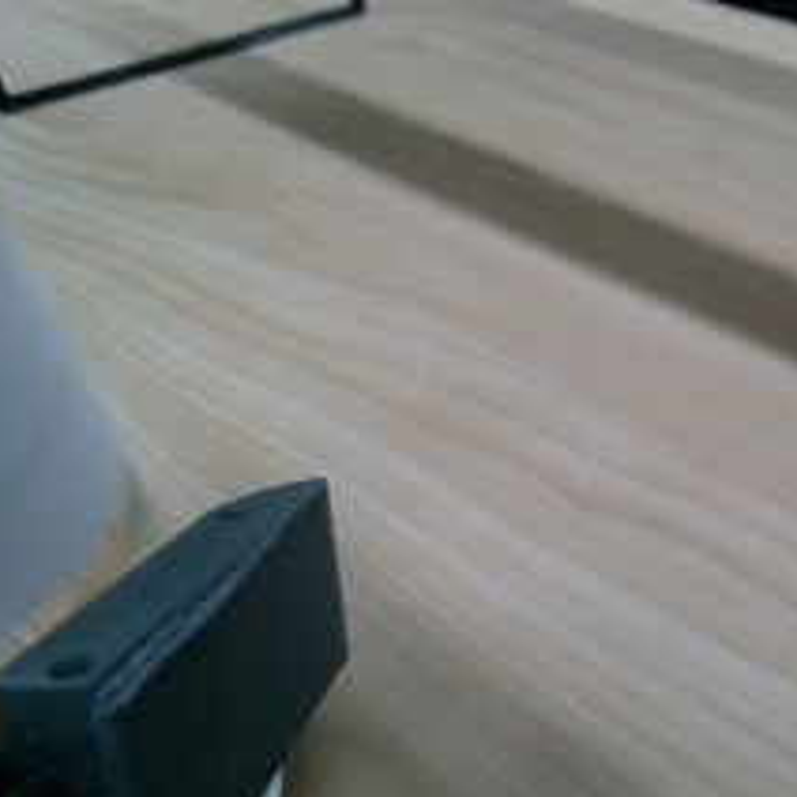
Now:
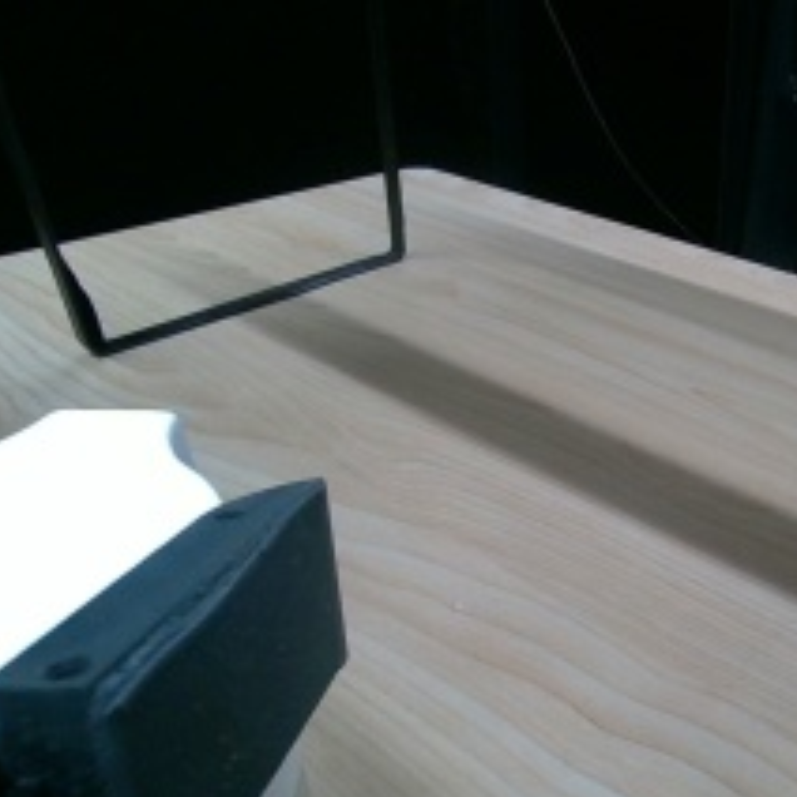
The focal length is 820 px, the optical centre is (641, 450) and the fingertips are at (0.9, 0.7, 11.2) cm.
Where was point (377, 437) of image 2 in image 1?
[329, 200]
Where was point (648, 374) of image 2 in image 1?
[646, 141]
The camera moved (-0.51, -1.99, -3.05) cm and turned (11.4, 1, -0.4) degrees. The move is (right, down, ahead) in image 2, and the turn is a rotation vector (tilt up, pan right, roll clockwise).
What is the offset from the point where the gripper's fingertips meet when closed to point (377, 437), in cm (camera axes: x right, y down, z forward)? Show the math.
Same point in image 1: (329, 200)
Lens distortion: small
With the camera's turn undone = (329, 200) rotated by (-11.4, -1, 0.4) degrees = (326, 367)
Parallax in y = 367 - 437 = -70 px
Pixels from centre = 367 - 450 = -83 px
Depth = (focal length * move down - pixels from centre * move ahead) / parallax = (820 * (-1.99) - (-83) * (-3.05)) / (-70) = (-1631.8 - 253.15) / (-70) = -1884.95 / (-70) = 26.9 cm
Right of the camera = (x - centre x) * depth / focal length = (377 - 641) * 26.9 / 820 = -8.7 cm
Down from the camera = (y - centre y) * depth / focal length = (437 - 450) * 26.9 / 820 = -0.4 cm
Offset = (right, down, depth) - fingertips = (-8.7, -0.4, 26.9) - (0.9, 0.7, 11.2) = (-9.6, -1.1, 15.7) cm
If I closed now, would that point be between the fingertips? no
